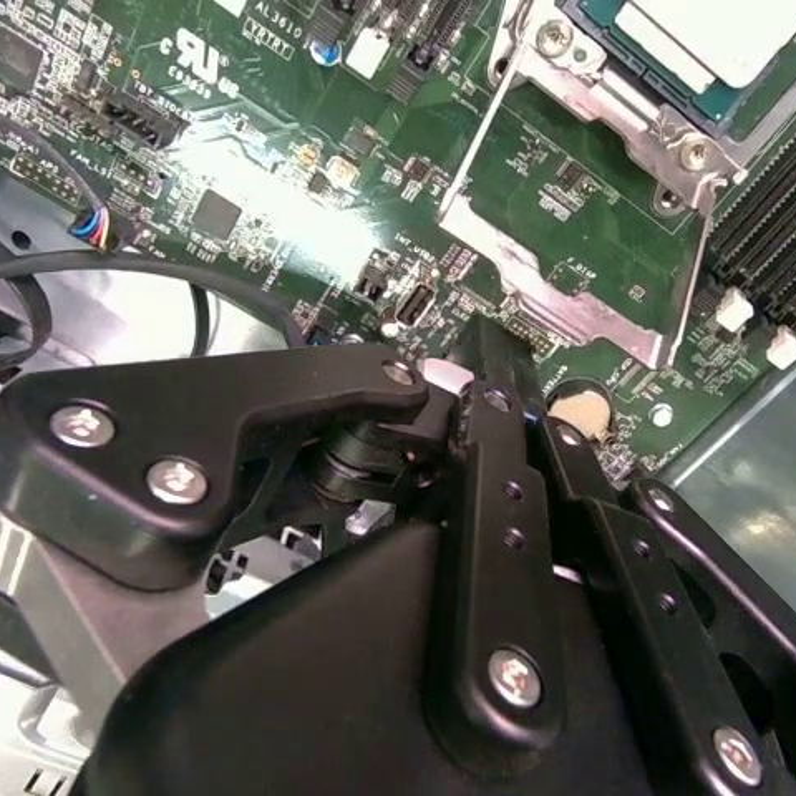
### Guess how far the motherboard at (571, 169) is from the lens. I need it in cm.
Maybe 17.5 centimeters.

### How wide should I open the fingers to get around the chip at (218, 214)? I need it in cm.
I'd put it at 1.1 centimeters.

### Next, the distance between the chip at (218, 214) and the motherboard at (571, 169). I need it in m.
It comes to 0.098 meters.

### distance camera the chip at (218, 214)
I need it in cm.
18.3 centimeters or so.

